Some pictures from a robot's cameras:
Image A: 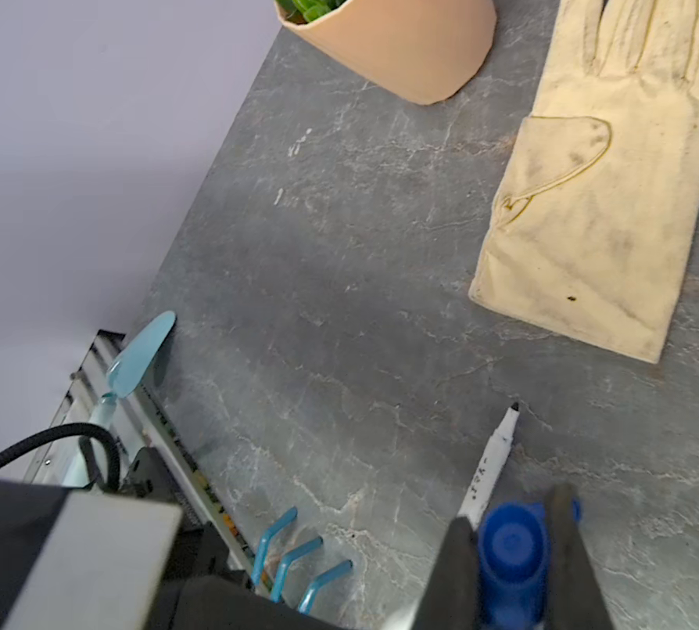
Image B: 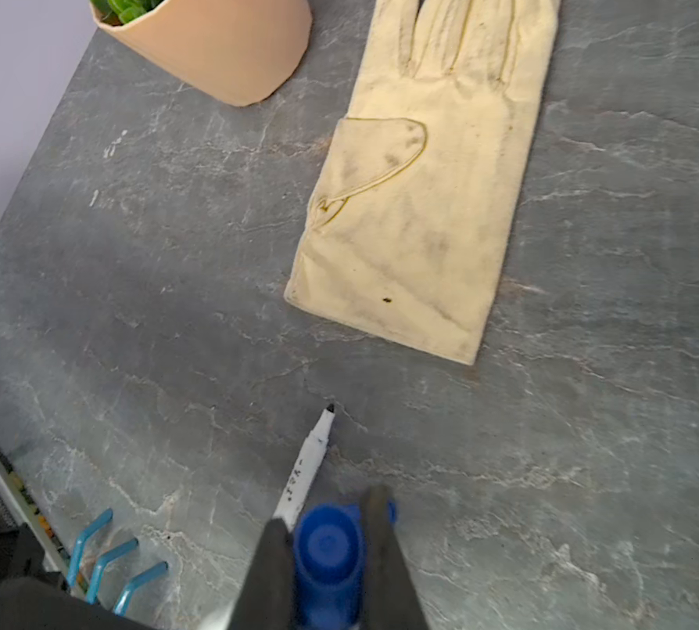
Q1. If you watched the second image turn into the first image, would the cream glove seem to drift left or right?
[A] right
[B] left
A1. A

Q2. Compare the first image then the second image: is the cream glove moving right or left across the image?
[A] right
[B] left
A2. B

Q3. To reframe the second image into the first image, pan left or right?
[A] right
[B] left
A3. B

